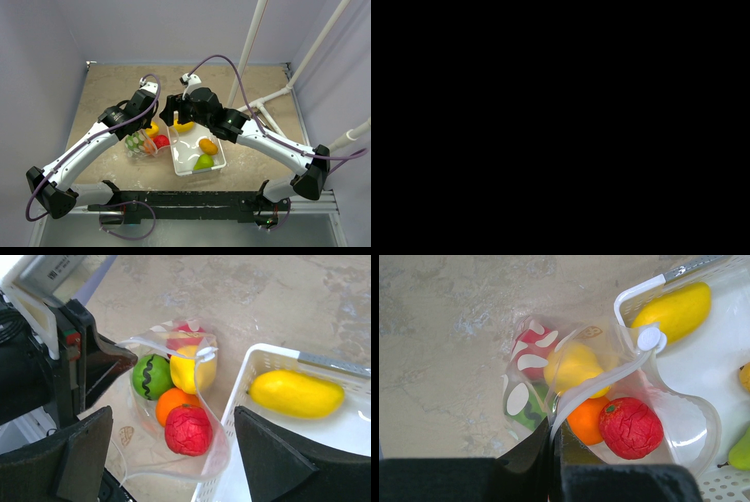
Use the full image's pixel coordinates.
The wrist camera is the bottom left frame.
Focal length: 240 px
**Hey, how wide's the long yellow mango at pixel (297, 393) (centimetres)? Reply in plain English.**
Looks like 6.2 centimetres.

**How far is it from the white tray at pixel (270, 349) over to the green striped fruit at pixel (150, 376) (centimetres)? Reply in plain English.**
~18.7 centimetres

